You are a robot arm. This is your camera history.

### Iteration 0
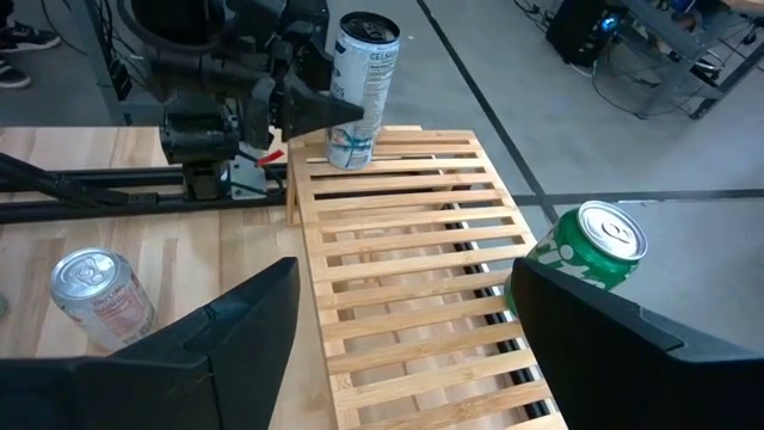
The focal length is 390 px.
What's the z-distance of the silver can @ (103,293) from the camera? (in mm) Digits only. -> 352
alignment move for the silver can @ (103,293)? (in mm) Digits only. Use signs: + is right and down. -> [-264, 138]

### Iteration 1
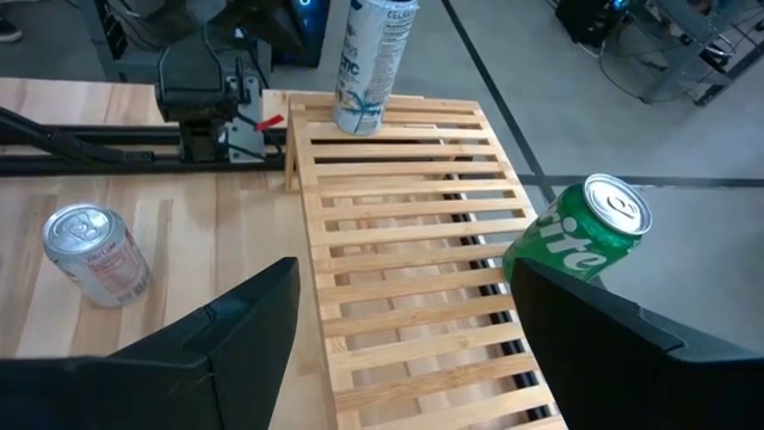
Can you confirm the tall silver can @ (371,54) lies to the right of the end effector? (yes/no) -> No
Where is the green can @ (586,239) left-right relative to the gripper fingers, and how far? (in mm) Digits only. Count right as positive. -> 139

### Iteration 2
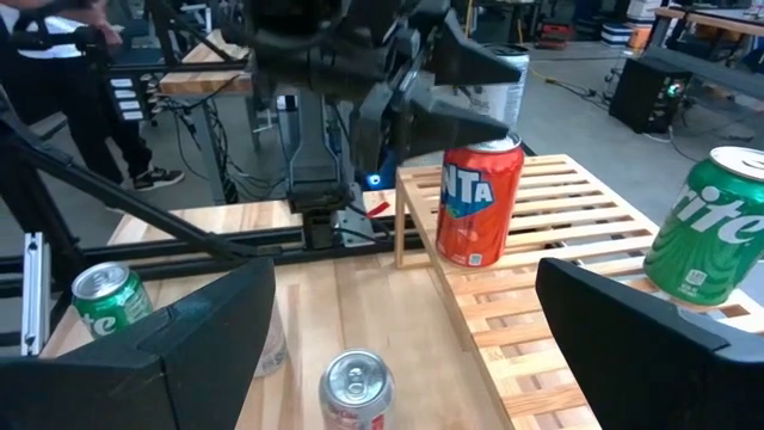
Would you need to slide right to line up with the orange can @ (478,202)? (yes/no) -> Yes
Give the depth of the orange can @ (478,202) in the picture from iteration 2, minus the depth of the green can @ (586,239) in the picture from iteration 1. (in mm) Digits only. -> 44
